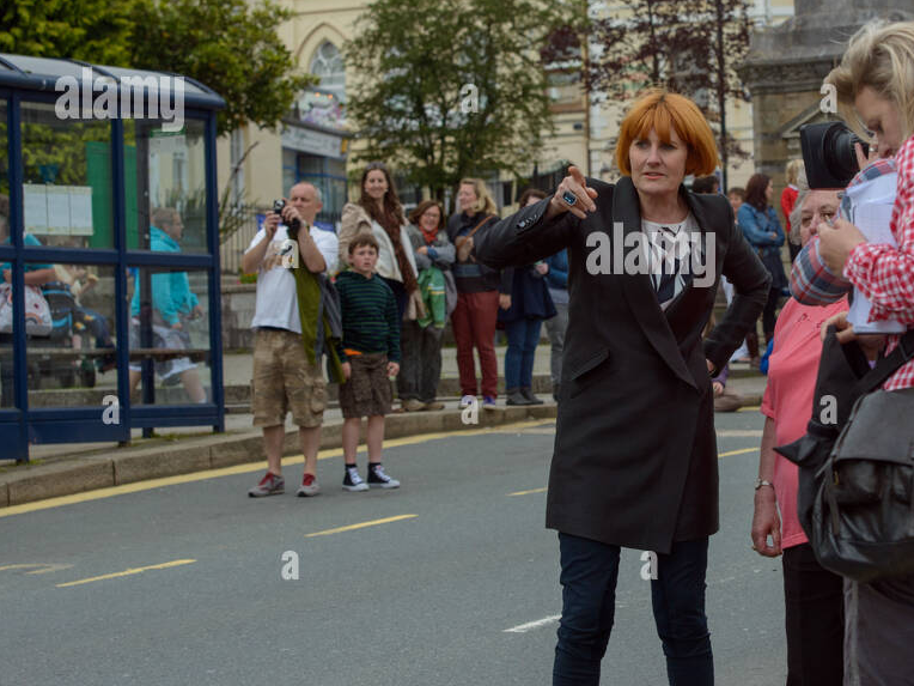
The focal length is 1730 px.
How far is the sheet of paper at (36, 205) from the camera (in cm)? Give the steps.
Edges: (36, 183), (37, 233)
Actual size ≈ 36.3 cm
Size in pixels = √((37 − 36)² + (233 − 183)²) = 50 px
Depth = focal length × actual size ÷ size in pixels = 1730 × 36.3 ÷ 50 = 1256.0 cm
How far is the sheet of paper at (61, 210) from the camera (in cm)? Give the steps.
Edges: (58, 184), (58, 236)
Actual size ≈ 38.6 cm
Size in pixels = 236 − 184 = 52 px
Depth = focal length × actual size ÷ size in pixels = 1730 × 38.6 ÷ 52 = 1284.2 cm
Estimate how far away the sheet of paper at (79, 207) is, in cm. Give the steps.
Edges: (79, 185), (80, 236)
Actual size ≈ 38.1 cm
Size in pixels = √((80 − 79)² + (236 − 185)²) = 51 px
Depth = focal length × actual size ÷ size in pixels = 1730 × 38.1 ÷ 51 = 1292.4 cm
